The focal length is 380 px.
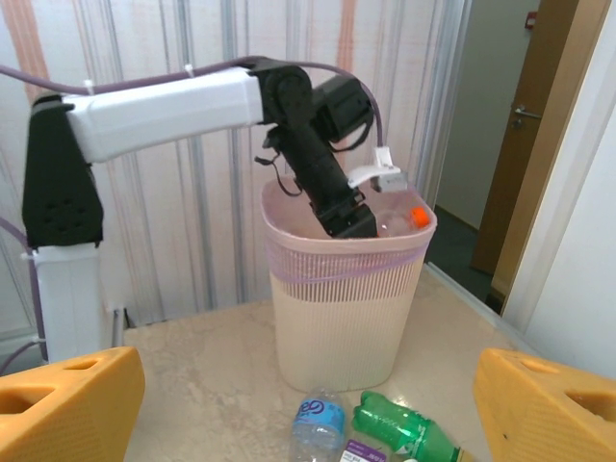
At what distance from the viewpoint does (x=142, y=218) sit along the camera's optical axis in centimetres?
73.0

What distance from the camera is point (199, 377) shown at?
642mm

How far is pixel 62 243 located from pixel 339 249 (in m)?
0.29

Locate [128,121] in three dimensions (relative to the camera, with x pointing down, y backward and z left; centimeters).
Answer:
(-9.7, -34.3, 16.2)

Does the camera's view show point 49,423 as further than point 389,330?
No

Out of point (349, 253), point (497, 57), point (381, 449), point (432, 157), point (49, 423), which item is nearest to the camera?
point (49, 423)

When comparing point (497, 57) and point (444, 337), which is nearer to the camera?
point (444, 337)

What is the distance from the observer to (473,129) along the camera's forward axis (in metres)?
2.70

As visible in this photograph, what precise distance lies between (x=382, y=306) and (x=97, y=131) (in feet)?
1.31

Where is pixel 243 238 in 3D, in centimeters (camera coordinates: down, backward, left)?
(2.1, -83.0, 13.5)

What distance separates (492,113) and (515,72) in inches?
11.08

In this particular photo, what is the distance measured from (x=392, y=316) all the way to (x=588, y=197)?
44.4 cm

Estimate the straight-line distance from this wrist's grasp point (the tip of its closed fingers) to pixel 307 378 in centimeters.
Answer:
54.3

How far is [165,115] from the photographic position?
0.35m

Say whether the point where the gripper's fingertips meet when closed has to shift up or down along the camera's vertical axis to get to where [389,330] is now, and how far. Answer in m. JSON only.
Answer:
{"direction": "down", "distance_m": 0.117}

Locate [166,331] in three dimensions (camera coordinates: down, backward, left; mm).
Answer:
(202, -740, 274)

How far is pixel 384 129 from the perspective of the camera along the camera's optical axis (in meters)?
0.85

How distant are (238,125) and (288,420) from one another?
441mm

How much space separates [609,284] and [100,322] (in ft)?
2.63

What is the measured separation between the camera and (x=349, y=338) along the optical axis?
1.788ft

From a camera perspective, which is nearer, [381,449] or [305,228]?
[381,449]

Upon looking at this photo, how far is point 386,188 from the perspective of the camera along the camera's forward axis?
495mm

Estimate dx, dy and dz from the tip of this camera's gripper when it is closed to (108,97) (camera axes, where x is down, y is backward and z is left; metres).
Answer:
(-0.151, -0.242, 0.177)

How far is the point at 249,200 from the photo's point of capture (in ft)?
2.61

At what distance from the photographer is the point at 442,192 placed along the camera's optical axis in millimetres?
3140

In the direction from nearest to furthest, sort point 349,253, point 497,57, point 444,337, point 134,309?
point 349,253 < point 444,337 < point 134,309 < point 497,57

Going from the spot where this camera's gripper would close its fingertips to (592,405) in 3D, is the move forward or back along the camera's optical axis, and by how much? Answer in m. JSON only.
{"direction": "back", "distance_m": 0.023}
